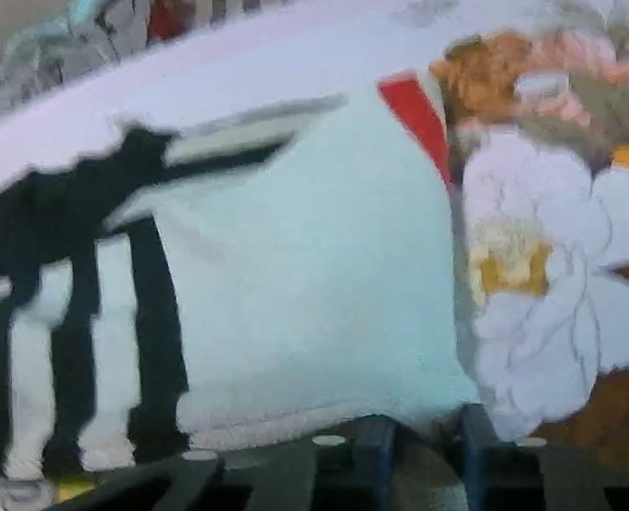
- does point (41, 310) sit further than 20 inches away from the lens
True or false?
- False.
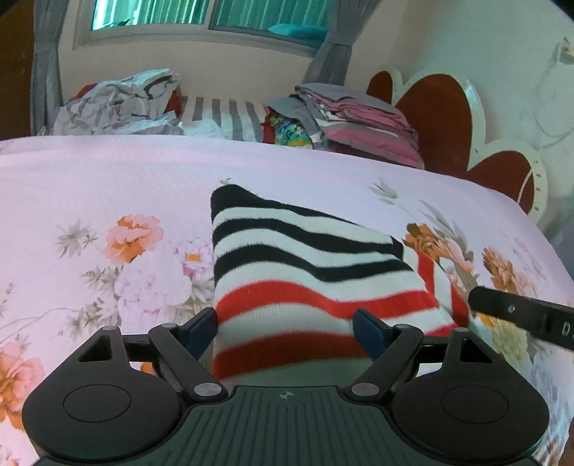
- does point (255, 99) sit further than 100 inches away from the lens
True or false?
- False.
